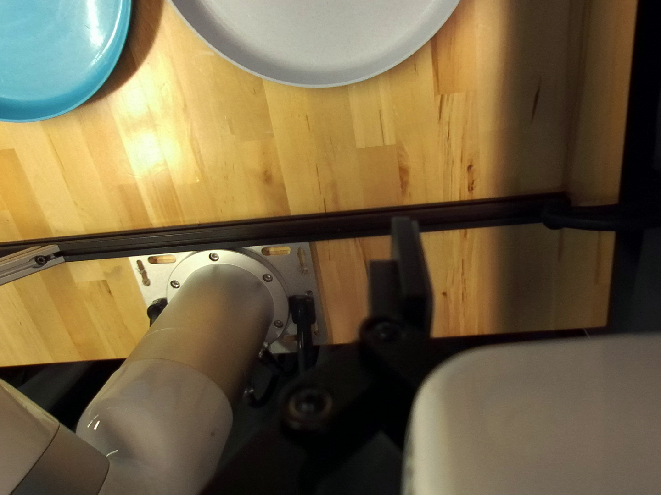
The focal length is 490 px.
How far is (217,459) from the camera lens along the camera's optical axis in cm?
33.7

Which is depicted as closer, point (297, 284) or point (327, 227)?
point (327, 227)

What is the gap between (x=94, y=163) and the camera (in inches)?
18.36

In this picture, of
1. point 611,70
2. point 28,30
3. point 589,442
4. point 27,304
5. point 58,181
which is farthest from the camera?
point 27,304

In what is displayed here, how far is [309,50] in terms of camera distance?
39.3 cm

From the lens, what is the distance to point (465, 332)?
503 mm

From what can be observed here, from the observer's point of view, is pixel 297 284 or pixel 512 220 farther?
pixel 297 284

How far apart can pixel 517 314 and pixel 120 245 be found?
1.320 ft

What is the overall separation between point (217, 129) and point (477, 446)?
41.2 cm

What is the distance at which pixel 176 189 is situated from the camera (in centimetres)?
46.8

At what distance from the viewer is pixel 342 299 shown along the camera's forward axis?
0.502m

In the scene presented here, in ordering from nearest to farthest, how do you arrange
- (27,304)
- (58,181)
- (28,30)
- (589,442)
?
(589,442) → (28,30) → (58,181) → (27,304)

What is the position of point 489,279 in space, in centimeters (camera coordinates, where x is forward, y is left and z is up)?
(47.1, -15.6, -3.1)

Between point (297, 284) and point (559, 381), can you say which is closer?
point (559, 381)

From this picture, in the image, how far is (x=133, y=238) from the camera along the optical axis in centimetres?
49.0

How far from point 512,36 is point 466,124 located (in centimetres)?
7.5

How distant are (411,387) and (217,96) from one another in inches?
15.17

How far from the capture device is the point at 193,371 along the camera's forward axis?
1.153 ft

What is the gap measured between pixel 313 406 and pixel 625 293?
545mm

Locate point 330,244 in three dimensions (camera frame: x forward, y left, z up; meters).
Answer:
(0.473, 0.000, 0.003)

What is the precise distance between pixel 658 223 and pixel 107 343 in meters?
0.568

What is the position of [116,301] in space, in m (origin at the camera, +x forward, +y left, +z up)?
(0.538, 0.230, -0.059)

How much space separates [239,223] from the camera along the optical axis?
0.475 m
